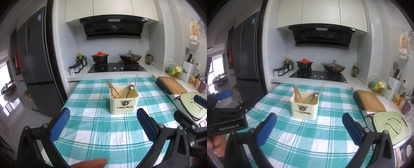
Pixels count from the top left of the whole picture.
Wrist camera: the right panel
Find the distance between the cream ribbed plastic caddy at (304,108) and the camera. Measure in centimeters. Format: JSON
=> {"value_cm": 42.4}
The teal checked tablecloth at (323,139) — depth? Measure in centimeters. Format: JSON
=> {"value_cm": 34.1}
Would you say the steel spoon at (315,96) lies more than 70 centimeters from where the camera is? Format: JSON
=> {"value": false}
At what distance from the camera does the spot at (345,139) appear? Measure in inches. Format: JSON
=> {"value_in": 12.9}
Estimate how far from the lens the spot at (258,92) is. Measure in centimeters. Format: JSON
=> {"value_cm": 103.4}
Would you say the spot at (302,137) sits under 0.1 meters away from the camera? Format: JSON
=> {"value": false}
